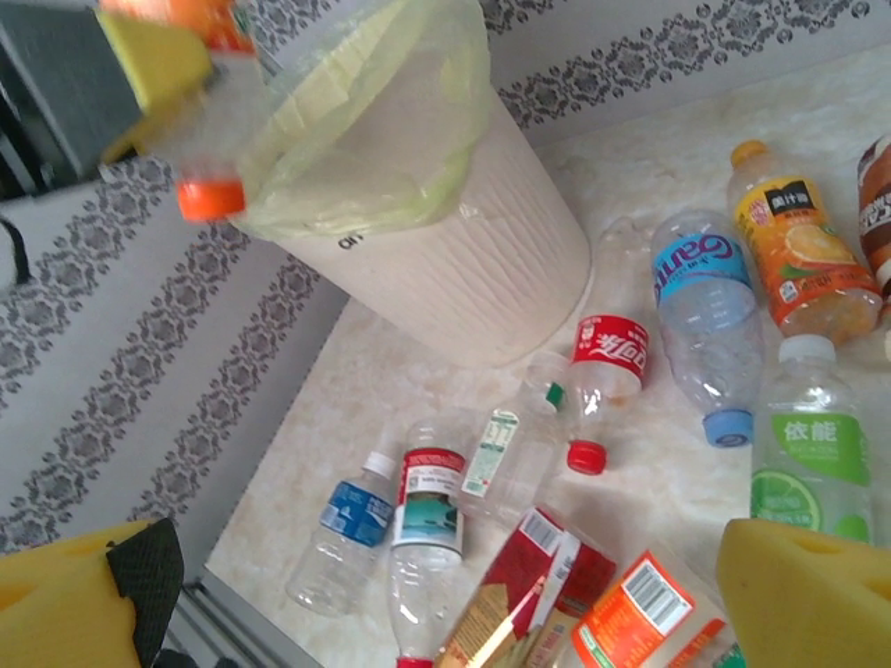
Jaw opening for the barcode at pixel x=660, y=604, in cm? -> 2.3 cm
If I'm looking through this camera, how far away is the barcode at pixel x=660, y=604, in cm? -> 31.5 cm
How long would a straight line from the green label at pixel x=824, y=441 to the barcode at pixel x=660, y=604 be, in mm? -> 133 mm
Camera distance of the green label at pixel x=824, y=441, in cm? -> 31.0 cm
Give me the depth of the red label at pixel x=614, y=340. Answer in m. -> 0.445 m
